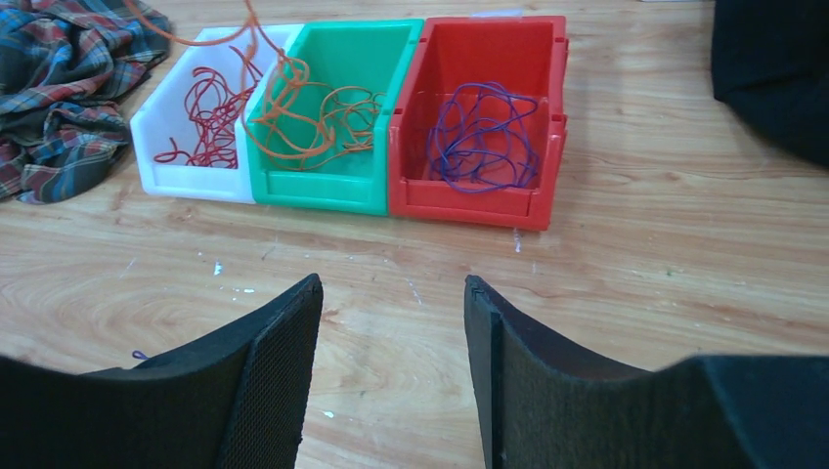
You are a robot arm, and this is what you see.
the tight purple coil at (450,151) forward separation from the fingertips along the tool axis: 21.8 cm.
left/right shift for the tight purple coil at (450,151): Right by 4.1 cm.
